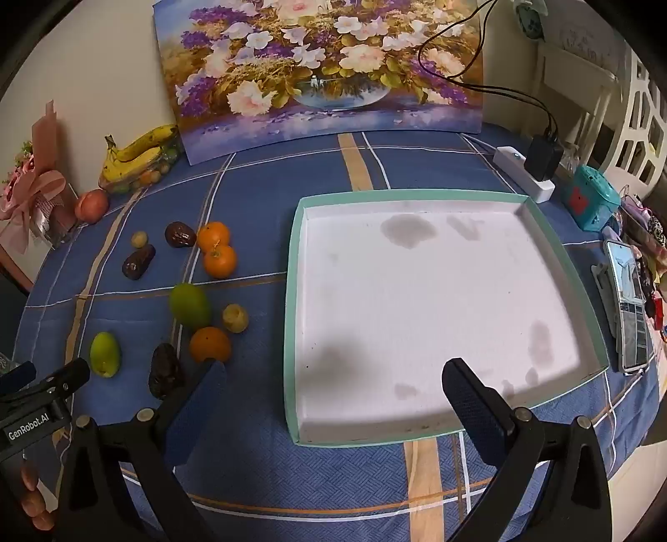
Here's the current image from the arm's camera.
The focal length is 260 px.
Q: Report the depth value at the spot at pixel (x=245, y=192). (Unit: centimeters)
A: 31.6 centimeters
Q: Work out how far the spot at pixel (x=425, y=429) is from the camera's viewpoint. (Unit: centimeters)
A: 15.5 centimeters
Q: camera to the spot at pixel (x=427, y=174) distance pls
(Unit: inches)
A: 12.0 inches
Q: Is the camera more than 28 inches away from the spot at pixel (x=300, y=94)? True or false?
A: false
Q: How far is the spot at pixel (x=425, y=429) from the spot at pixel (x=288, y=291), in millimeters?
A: 148 millimeters
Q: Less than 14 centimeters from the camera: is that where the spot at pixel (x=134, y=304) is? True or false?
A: false
